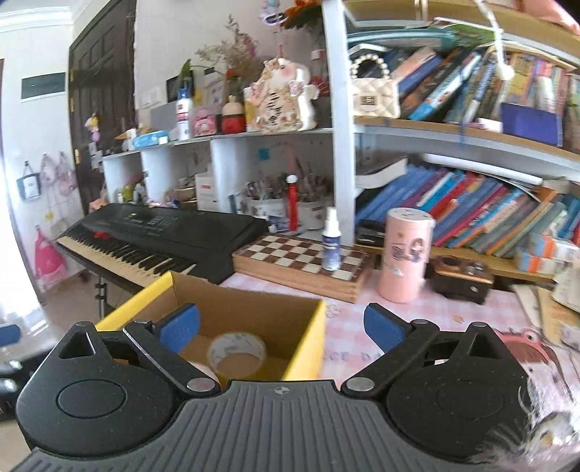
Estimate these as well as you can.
[INFO] the spot at (102, 311) observed depth (m): 1.098
[INFO] 3D dist the spot at (70, 127) to the spot at (102, 311) (m): 1.754
[INFO] distance from camera to the spot at (171, 241) (m): 0.705
[INFO] range the spot at (99, 60) to the spot at (386, 61) (m): 1.924
[INFO] Distance (the spot at (171, 241), the spot at (303, 39)) (m): 0.725
[INFO] the spot at (318, 254) depth from viewpoint (m): 0.569
